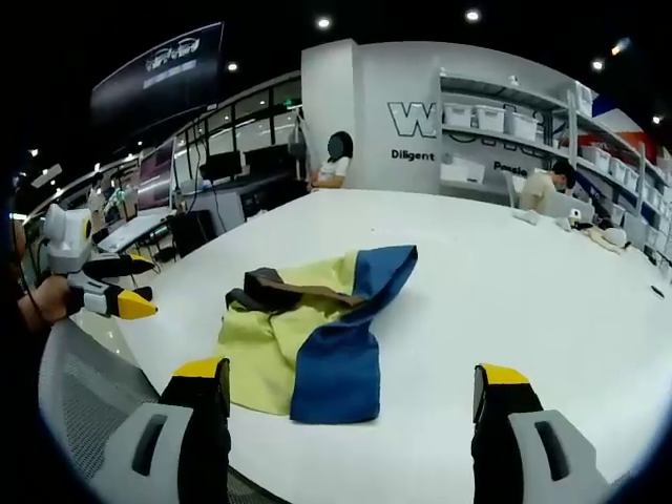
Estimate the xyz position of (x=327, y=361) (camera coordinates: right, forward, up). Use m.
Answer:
(-0.021, 0.211, -0.101)

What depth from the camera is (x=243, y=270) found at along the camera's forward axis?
0.444 m

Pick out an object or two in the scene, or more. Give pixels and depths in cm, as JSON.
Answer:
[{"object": "white table", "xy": [504, 284], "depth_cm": 35.1}, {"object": "garment", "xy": [315, 341], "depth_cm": 21.4}]

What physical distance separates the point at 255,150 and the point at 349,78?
1.998m

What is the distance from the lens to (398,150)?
239.4 centimetres

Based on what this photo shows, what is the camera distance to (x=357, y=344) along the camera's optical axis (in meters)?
0.240

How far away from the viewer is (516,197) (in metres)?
1.342

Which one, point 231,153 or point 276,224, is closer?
point 276,224

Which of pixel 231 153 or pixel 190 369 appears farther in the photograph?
pixel 231 153

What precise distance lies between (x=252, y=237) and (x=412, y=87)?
262.2 cm

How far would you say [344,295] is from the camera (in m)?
0.283

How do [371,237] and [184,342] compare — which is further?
[371,237]

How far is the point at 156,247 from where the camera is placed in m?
2.482

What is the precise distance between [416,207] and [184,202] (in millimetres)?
2960

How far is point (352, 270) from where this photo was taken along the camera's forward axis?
323mm

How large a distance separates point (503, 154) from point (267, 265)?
9.190ft

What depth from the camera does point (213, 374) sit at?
3.09 inches

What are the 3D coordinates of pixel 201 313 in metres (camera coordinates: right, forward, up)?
(-0.255, 0.318, -0.088)
